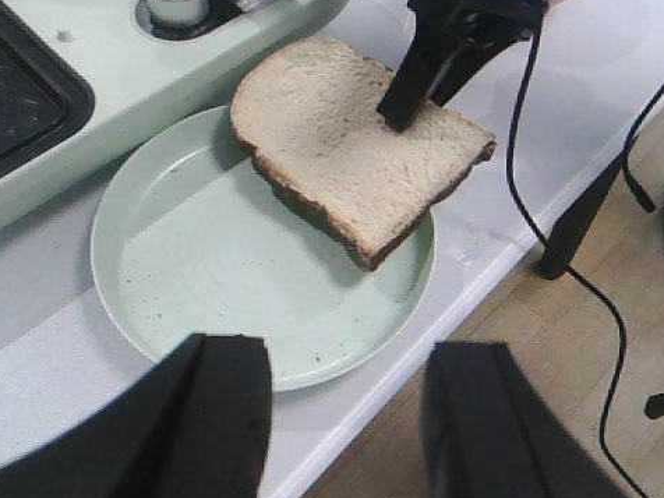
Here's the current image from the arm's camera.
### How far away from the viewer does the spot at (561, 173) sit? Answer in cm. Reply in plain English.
The spot at (561, 173) appears at a camera distance of 42.9cm.

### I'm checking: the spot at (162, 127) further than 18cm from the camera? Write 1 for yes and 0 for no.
1

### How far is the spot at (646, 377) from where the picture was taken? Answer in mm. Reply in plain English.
Along the camera's viewing axis, the spot at (646, 377) is 1240mm out.

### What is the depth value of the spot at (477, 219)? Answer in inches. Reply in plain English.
Relative to the camera, the spot at (477, 219) sits at a depth of 16.1in.

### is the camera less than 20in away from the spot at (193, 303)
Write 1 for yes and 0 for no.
1

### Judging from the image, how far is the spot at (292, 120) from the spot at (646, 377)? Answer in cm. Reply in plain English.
distance from the spot at (292, 120) to the spot at (646, 377) is roughly 107.9cm

